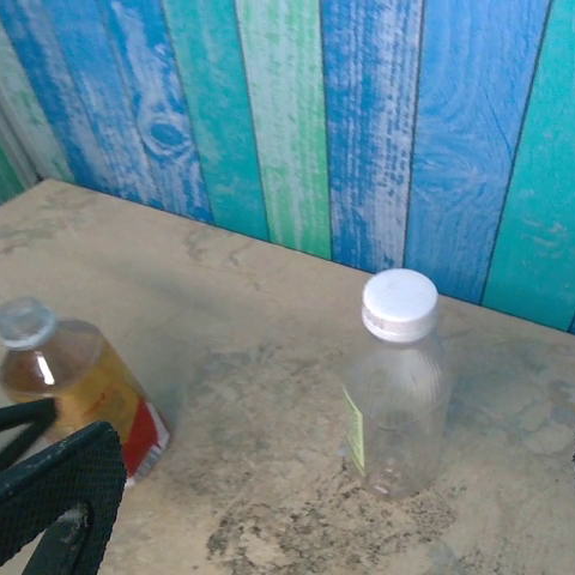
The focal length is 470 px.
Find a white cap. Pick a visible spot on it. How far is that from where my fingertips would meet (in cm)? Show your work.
Where the fingertips would meet: pixel (350, 444), depth ~ 9.6 cm
White cap: pixel (399, 302), depth ~ 24.3 cm
Ahead = object depth - fingertip depth = 24.3 - 9.6 = 14.7 cm
Right of the fingertips ~ 2.8 cm
Down from the fingertips ~ -2.4 cm
Distance = sqrt(ahead**2 + right**2 + down**2) = sqrt(14.7**2 + 2.8**2 + (-2.4)**2) = 15.2 cm
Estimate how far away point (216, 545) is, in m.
0.35
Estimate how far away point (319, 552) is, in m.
0.34
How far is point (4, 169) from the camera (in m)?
0.75
